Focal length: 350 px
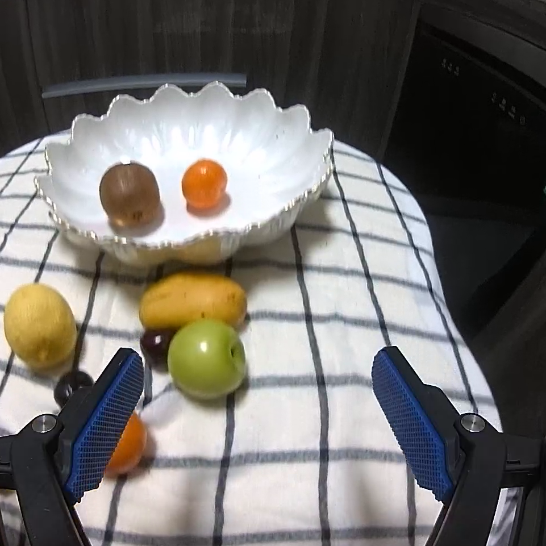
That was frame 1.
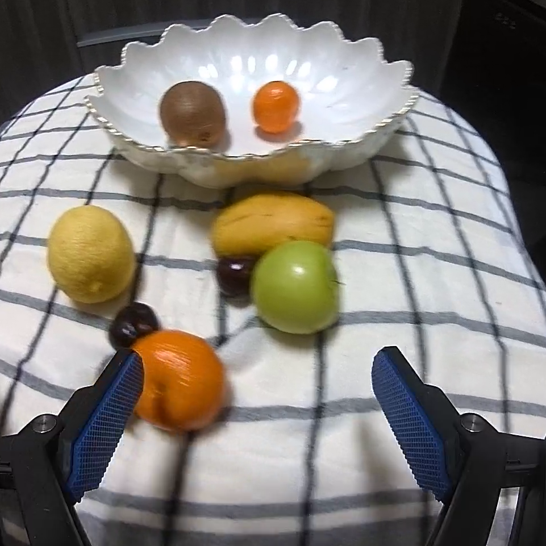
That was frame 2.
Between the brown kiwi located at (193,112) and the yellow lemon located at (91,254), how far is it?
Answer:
Roughly 13.9 cm
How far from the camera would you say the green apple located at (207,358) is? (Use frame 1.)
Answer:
Roughly 19.3 cm
